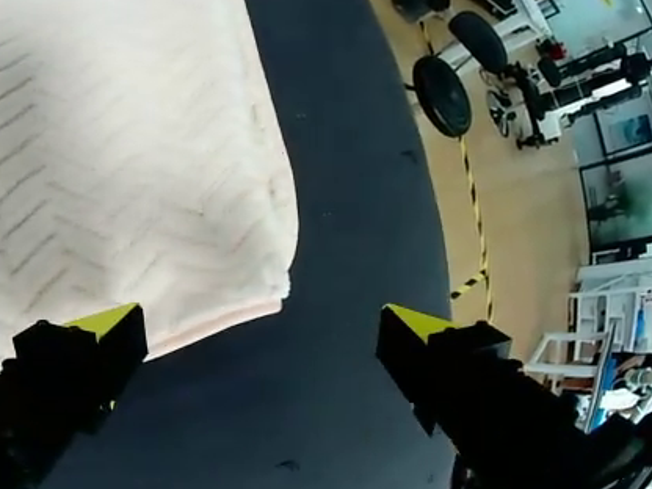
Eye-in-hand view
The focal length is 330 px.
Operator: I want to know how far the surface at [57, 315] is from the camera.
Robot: 127mm
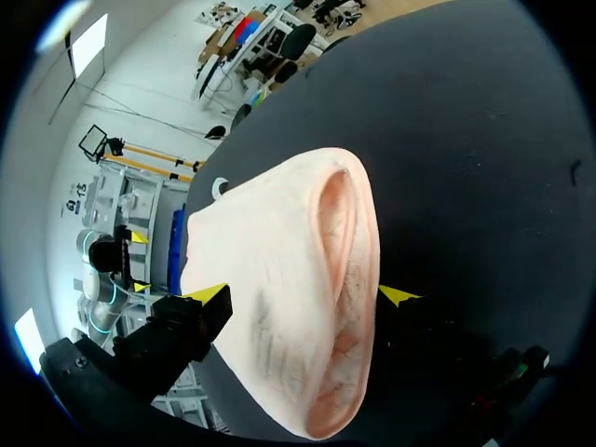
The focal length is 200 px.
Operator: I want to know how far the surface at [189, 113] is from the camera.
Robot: 1913mm
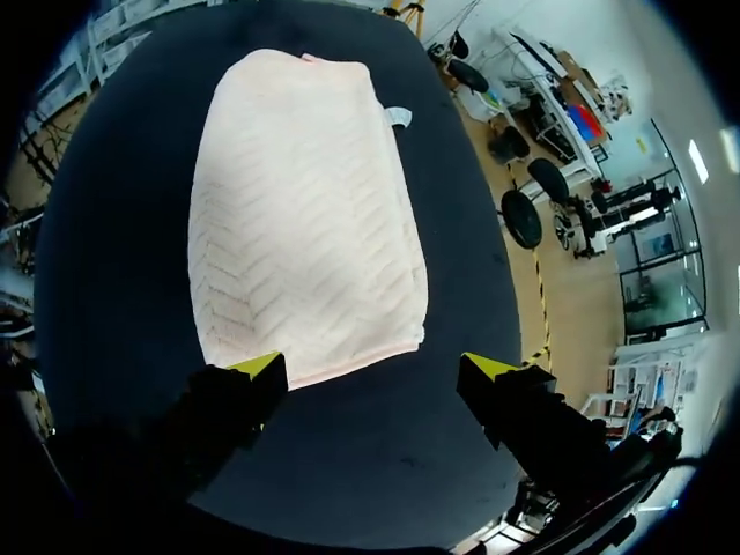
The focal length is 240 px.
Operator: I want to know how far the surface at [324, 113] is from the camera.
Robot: 229mm
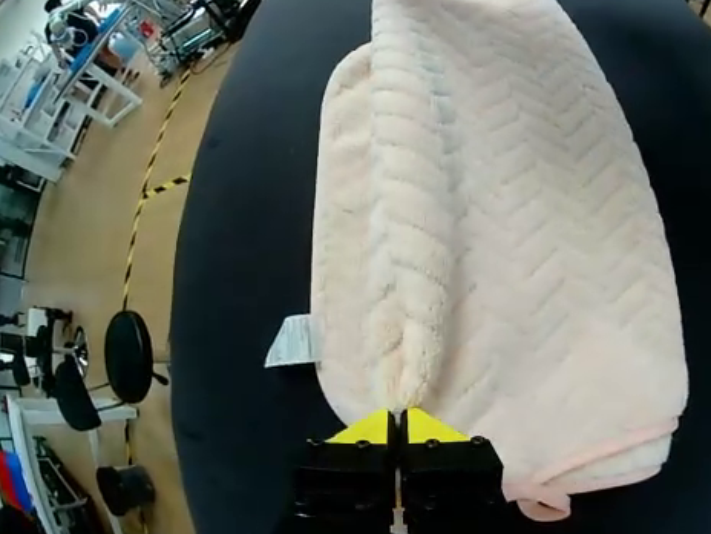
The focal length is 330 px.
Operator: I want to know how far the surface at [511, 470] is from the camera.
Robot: 115mm
